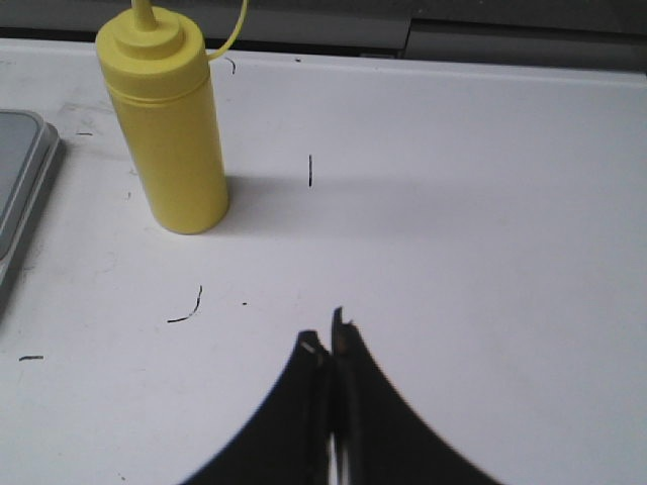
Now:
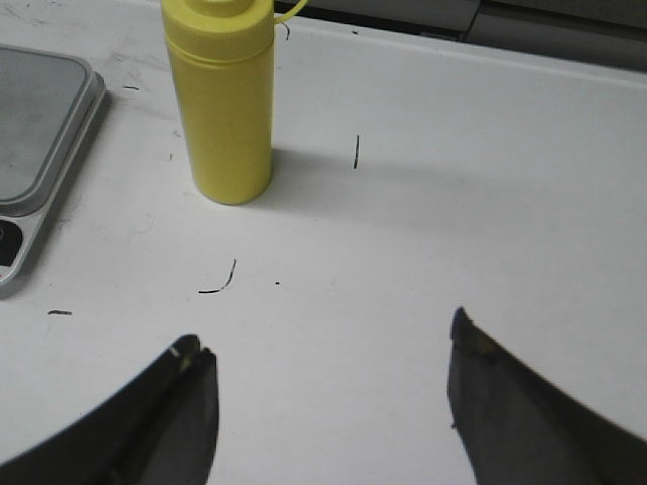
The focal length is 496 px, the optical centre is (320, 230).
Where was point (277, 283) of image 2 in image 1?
[244, 303]
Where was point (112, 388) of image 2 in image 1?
[89, 426]
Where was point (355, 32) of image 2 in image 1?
[298, 60]
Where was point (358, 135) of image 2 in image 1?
[310, 155]
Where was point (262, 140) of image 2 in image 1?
[213, 170]
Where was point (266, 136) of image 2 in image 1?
[217, 166]
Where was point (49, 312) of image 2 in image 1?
[20, 359]
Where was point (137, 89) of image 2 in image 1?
[91, 135]
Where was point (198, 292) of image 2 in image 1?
[167, 321]
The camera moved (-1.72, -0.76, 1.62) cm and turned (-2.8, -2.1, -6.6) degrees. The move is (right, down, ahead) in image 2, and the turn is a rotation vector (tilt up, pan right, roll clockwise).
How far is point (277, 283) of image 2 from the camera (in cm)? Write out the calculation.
Same point in image 1: (244, 303)
Lens distortion: small
With the camera's turn undone = (244, 303) rotated by (2.8, 2.1, 6.6) degrees = (256, 270)
Parallax in x = 256 - 277 = -21 px
Pixels from centre = 256 - 320 = -64 px
Depth = (focal length * move right - pixels from centre * move ahead) / parallax = (496 * (-1.72) - (-64) * 1.62) / (-21) = (-853.12 - (-103.68)) / (-21) = -749.44 / (-21) = 35.7 cm
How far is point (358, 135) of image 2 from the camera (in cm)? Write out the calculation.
Same point in image 1: (310, 155)
Lens distortion: small
With the camera's turn undone = (310, 155) rotated by (2.8, 2.1, 6.6) degrees = (338, 130)
Parallax in x = 338 - 358 = -20 px
Pixels from centre = 338 - 320 = 18 px
Depth = (focal length * move right - pixels from centre * move ahead) / parallax = (496 * (-1.72) - 18 * 1.62) / (-20) = (-853.12 - 29.16) / (-20) = -882.28 / (-20) = 44.1 cm
